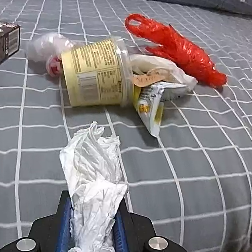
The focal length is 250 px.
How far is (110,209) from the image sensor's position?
99 millimetres

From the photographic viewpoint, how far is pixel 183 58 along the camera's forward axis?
372 mm

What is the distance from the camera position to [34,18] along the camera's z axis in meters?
0.495

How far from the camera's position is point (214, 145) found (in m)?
0.275

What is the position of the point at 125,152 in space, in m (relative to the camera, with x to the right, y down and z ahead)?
(-0.001, 0.026, 0.241)

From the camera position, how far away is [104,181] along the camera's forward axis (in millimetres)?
109

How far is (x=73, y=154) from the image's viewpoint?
0.117 m

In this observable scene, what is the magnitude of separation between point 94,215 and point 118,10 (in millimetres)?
686

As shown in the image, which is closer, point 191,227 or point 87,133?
point 87,133

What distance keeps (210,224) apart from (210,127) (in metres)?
0.129

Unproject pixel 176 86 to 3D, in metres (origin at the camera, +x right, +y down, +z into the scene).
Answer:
(0.056, -0.043, 0.262)

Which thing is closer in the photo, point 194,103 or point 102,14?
point 194,103

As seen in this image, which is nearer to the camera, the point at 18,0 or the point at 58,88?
the point at 58,88

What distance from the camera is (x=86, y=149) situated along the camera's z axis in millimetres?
120

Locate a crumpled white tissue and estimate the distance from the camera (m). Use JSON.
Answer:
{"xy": [92, 198], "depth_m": 0.104}

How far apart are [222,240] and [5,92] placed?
30.2 centimetres

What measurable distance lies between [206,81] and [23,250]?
1.248ft

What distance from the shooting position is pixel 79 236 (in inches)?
3.66
